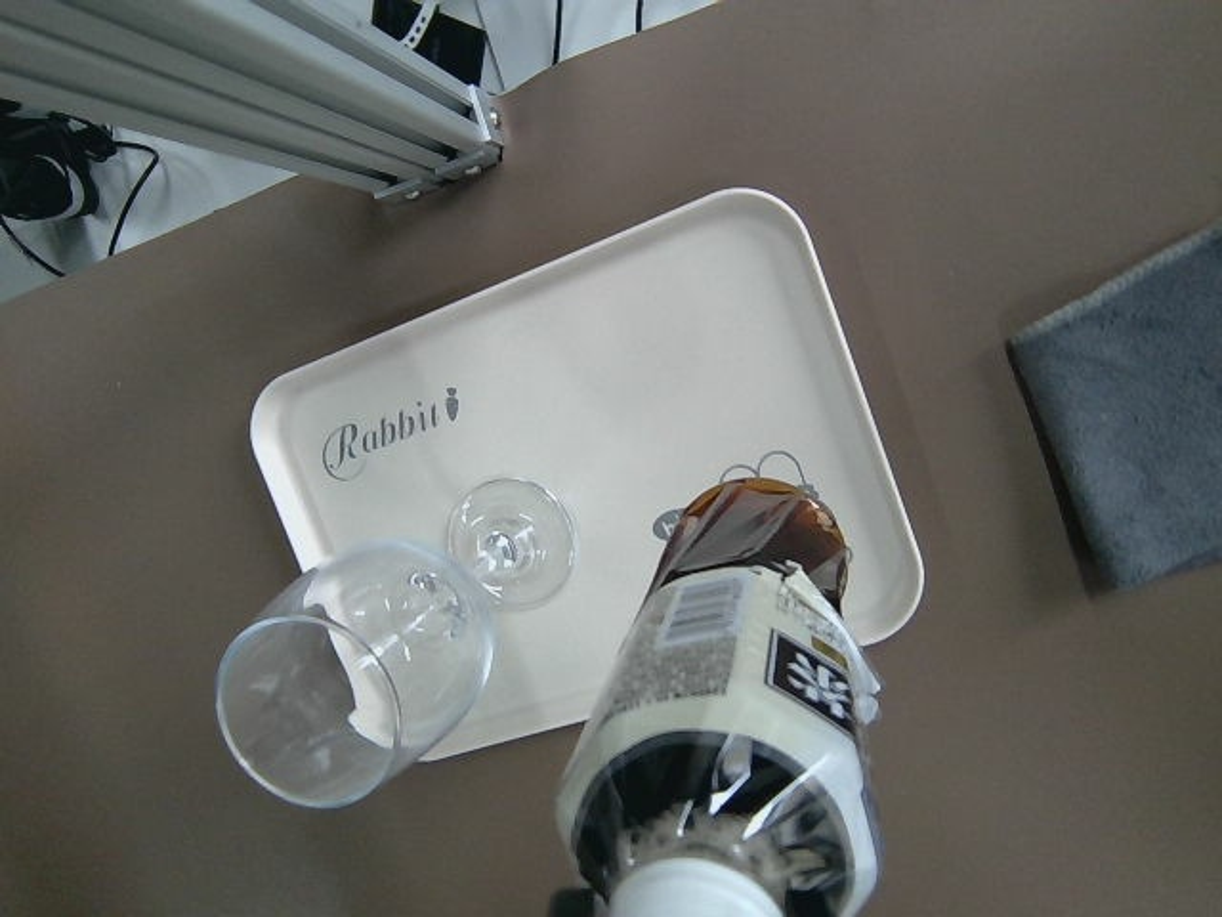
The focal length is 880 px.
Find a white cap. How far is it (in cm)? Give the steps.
Pixel: (676, 887)
Edges: (617, 887), (760, 887)
Size in pixels = 760 - 617 = 143 px
True size ~ 2.3 cm
Depth = focal length * true size / size in pixels = 880 * 2.3 / 143 = 14.2 cm
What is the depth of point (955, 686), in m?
0.427
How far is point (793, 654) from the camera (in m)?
0.183
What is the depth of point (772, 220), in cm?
40.9
